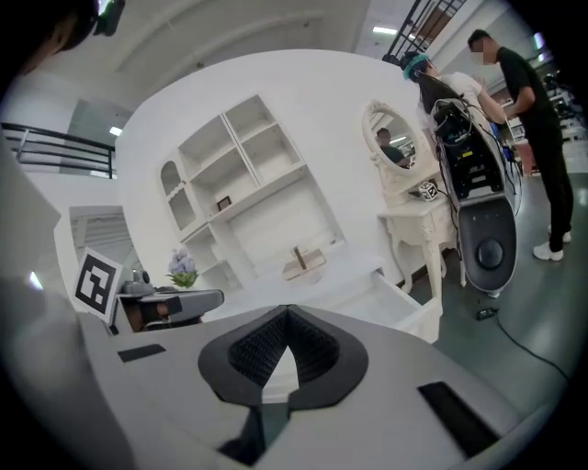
Prompt: Which is more close to camera, the spot at x=415, y=177 or the spot at x=342, y=266?
Response: The spot at x=342, y=266

Prompt: Which is more close to camera, the spot at x=342, y=256 or the spot at x=195, y=162?
Response: The spot at x=342, y=256

Prompt: Find the depth of the spot at x=333, y=125. No need to be exact. Don't use digits.
Response: Ninety-one centimetres

Prompt: The spot at x=394, y=201 — depth? No need to be exact. Don't use digits.
Response: Eighty-six centimetres

Prompt: From where this photo was taken, how far away is the spot at x=398, y=246? No need to be exact. Don't use digits.
Response: Ninety centimetres

